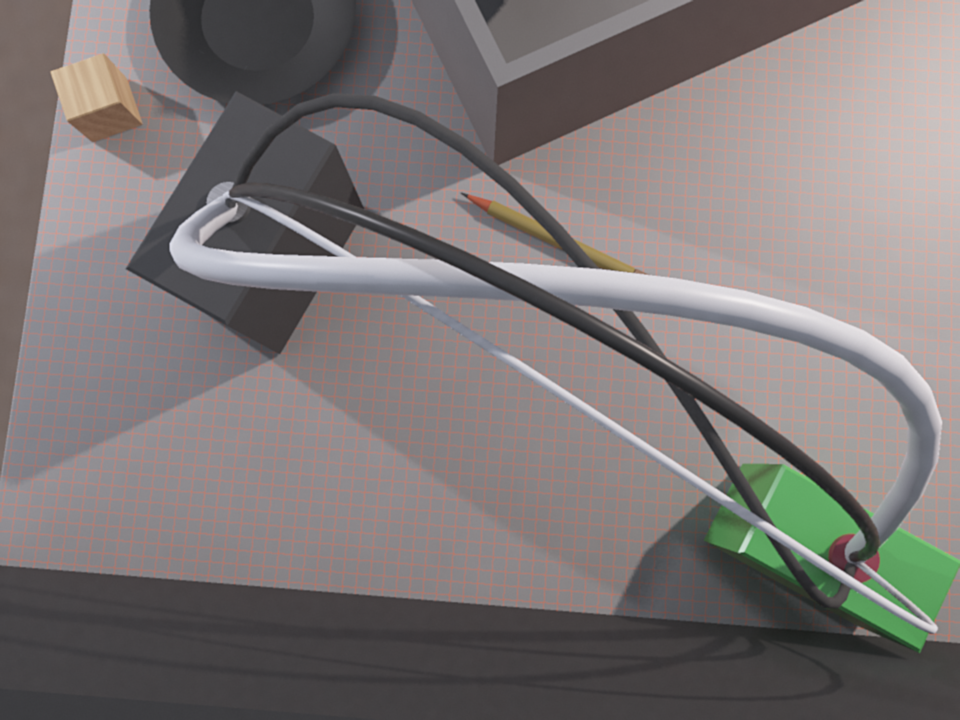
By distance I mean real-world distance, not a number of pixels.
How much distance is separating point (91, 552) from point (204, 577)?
7.5 centimetres

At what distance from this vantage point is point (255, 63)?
1.826 feet

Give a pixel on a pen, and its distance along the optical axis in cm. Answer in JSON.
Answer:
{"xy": [542, 235], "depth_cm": 53.7}

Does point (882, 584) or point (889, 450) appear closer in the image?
point (882, 584)

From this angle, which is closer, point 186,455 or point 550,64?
point 550,64

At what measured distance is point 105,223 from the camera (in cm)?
54.6

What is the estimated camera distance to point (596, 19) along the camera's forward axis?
1.846 feet

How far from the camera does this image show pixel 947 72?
1.843ft

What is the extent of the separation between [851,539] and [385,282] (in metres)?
0.31

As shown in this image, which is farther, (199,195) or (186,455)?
(186,455)

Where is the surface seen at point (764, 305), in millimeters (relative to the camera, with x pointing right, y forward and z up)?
(96, 274, 18)

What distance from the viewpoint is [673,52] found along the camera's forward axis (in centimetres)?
50.0

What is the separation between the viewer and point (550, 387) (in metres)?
0.28

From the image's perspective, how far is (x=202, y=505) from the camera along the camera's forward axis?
523 millimetres

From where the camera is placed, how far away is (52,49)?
1021 millimetres

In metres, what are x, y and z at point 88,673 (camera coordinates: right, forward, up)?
(-0.146, 0.303, -0.117)

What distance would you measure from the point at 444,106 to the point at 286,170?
168 mm

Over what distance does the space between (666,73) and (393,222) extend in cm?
34.5
